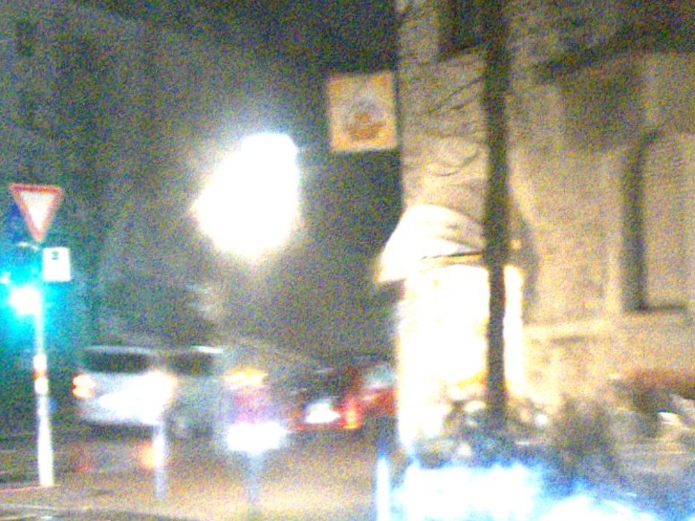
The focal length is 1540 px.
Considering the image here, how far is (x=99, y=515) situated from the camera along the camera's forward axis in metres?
16.9

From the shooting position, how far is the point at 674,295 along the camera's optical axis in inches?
674

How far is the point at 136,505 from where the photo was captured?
55.6 feet

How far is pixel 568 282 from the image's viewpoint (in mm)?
18681

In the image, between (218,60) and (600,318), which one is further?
(218,60)

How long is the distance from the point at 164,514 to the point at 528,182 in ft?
20.6

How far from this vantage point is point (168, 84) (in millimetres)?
73797

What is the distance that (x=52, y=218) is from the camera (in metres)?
21.5

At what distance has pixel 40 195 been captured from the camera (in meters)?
21.4

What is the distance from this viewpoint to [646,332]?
674 inches

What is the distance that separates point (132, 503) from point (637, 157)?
680 cm

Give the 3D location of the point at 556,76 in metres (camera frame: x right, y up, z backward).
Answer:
(2.37, 1.99, -17.50)

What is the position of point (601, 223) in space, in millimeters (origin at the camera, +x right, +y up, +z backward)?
(2989, 429, -18090)

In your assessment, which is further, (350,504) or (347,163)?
(347,163)

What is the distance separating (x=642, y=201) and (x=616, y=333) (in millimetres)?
1484

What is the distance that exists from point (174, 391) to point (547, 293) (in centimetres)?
1705

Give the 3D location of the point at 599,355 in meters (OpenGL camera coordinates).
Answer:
(2.96, -1.06, -17.97)

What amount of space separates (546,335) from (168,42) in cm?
5664

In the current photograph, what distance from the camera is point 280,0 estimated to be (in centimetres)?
1434

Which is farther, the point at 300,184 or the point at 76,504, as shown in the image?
the point at 300,184

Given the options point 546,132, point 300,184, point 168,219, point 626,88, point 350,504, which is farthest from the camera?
point 168,219

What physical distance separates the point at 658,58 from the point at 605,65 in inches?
29.8

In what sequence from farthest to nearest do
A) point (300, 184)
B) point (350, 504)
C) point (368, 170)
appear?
point (300, 184) > point (368, 170) > point (350, 504)
